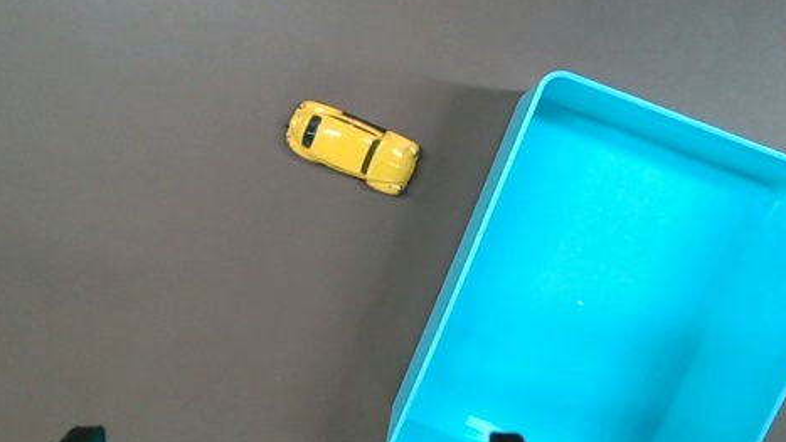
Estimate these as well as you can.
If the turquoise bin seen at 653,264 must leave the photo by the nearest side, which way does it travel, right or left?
Right.
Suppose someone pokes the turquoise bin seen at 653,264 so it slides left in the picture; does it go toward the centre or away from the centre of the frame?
Toward the centre.
